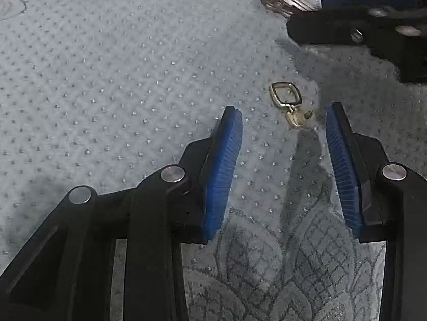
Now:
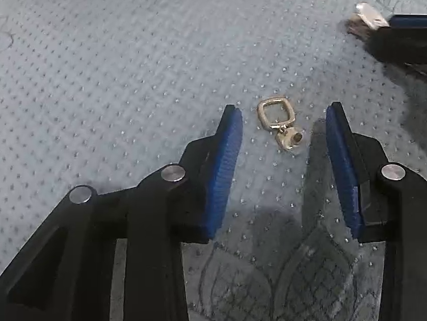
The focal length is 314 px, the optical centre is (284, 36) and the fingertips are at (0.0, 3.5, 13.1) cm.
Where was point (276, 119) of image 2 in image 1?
[284, 100]
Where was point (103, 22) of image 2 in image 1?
out of view
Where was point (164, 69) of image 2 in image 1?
[182, 49]
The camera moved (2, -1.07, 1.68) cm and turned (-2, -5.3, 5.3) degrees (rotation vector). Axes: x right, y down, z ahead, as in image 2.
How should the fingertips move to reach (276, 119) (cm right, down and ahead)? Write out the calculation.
Same point in image 1: (284, 100)
Lens distortion: small
Without the rotation = (284, 100) rotated by (2, 5.3, -5.3) degrees = (318, 87)
Disparity in x = 318 − 276 = 42 px
Pixels from centre = 318 − 284 = 34 px
Depth = (focal length × move right − pixels from centre × move ahead) ÷ disparity = (314 × 2 − 34 × 1.68) ÷ 42 = (628 − 57.12) ÷ 42 = 570.88 ÷ 42 = 13.6 cm
Right of the camera = (x − centre x) × depth ÷ focal length = (276 − 284) × 13.6 ÷ 314 = -0.3 cm
Down from the camera = (y − centre y) × depth ÷ focal length = (119 − 36) × 13.6 ÷ 314 = 3.6 cm
Offset = (right, down, depth) − fingertips = (-0.3, 3.6, 13.6) − (0.0, 3.5, 13.1) = (-0.3, 0.1, 0.5) cm
Is that point where the fingertips would close? yes
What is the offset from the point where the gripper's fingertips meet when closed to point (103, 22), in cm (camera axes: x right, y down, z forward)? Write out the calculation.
Same point in image 1: out of view, so can't triangulate
Estimated depth ≈ 15.1 cm
Right of the camera ≈ -9.9 cm
Down from the camera ≈ -0.8 cm
Offset = (right, down, depth) − fingertips = (-9.9, -0.8, 15.1) − (0.0, 3.5, 13.1) = (-9.9, -4.3, 2.0) cm
Is that point where the fingertips would close? no
